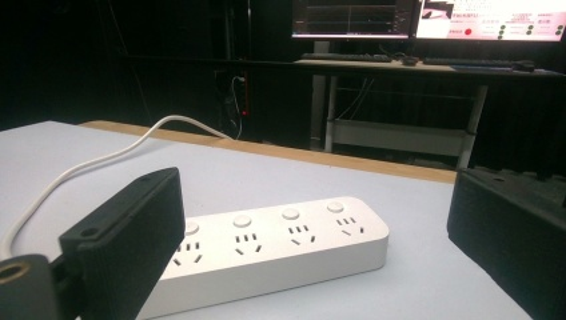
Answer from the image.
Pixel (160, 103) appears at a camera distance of 165.8 centimetres.
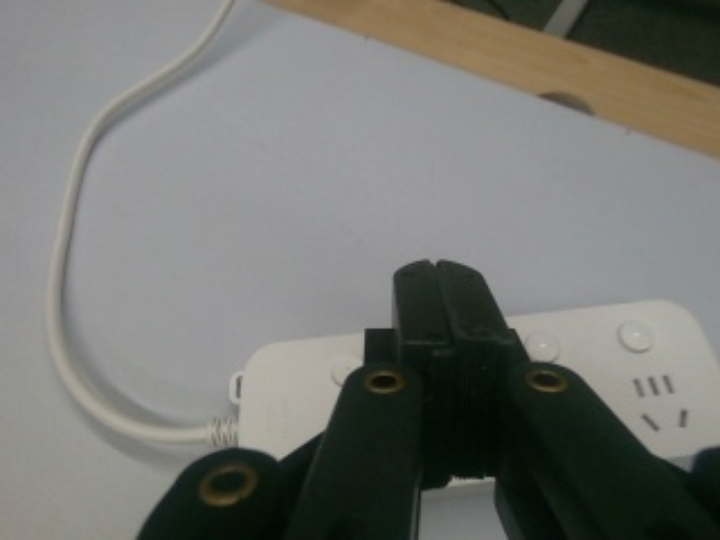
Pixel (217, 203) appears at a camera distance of 29.8 centimetres.
